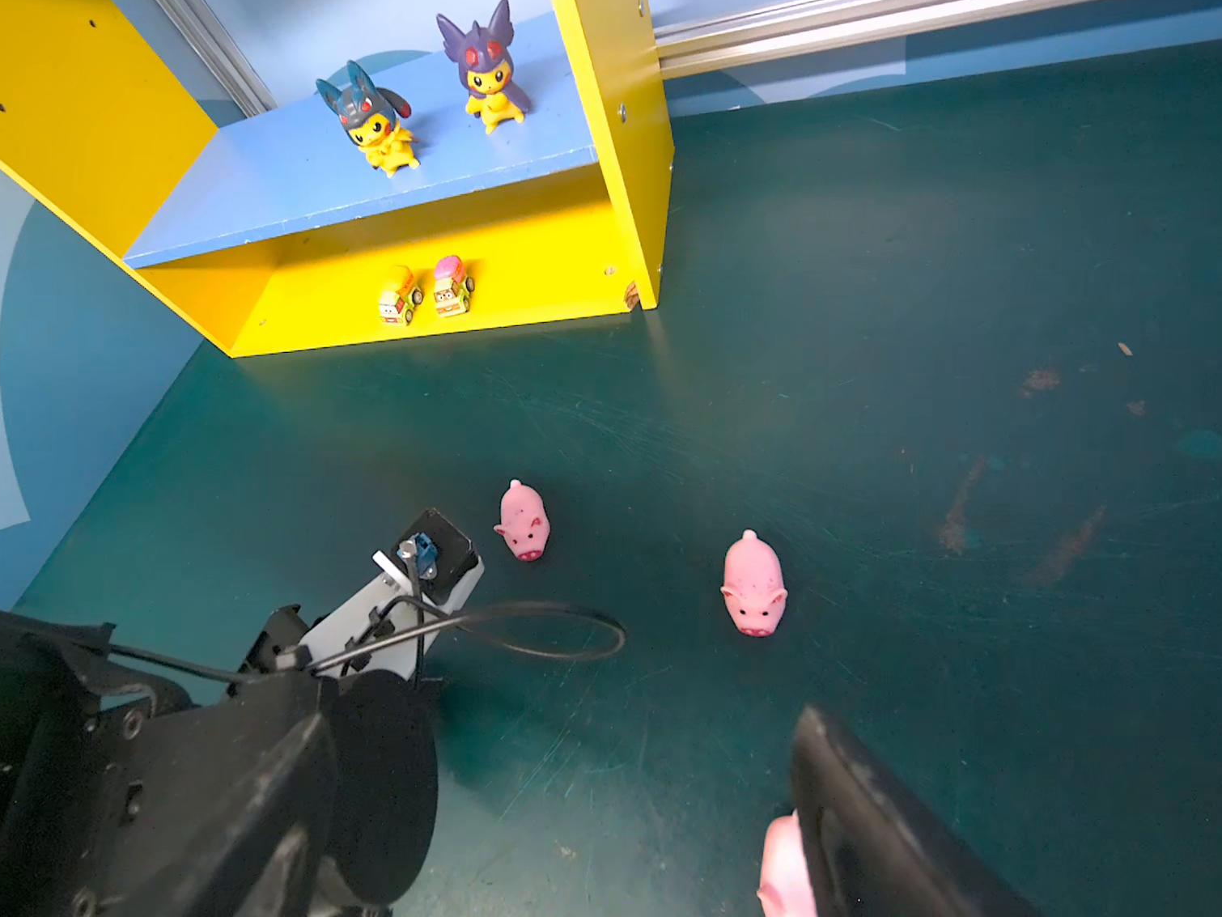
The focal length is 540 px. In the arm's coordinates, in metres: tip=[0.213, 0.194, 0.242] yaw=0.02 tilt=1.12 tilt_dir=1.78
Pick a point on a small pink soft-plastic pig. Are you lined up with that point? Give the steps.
Small pink soft-plastic pig: pixel (524, 522)
Where the gripper would land if it went straight down: (712, 821)
Error right in the image ≈ -0.095 m
Error up in the image ≈ 0.159 m
Image right, in the arm's axes = (cos(yaw), sin(yaw)) = (cos(0.02), sin(0.02)) = (1.000, 0.020)
Image up, in the arm's axes = (-sin(yaw), cos(yaw)) = (-0.020, 1.000)
Move = error right × image right + error up × image up = -0.095 × (1.000, 0.020) + 0.159 × (-0.020, 1.000) = (-0.098, 0.157) m
Goal = tip + move = (0.213, 0.194) + (-0.098, 0.157) = (0.115, 0.351) m
Distance to move = √((-0.098)² + 0.157²) = 0.185 m
Lined up (within 0.02 m)? 0.185 ≥ 0.02, so no
